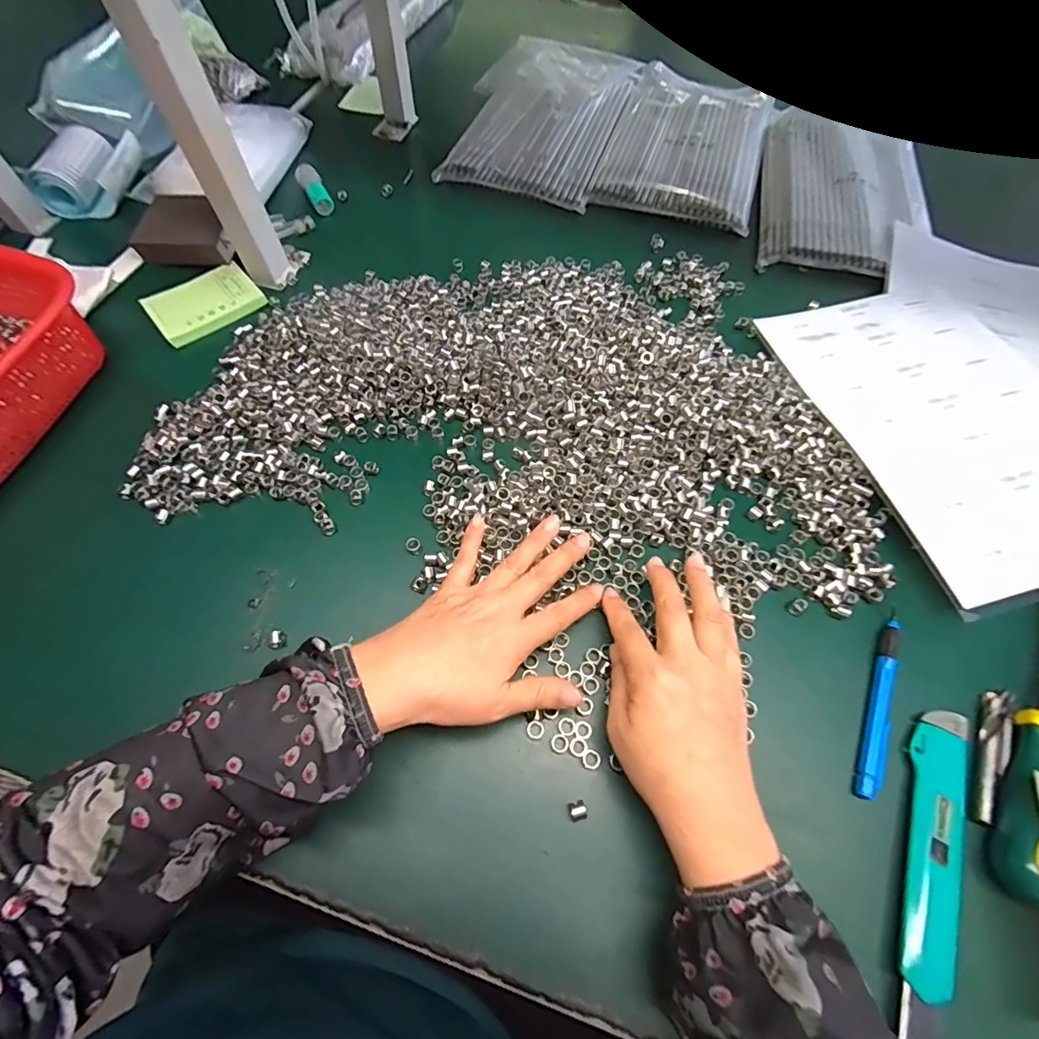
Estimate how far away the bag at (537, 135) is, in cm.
63.3
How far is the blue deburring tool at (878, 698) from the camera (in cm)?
31.2
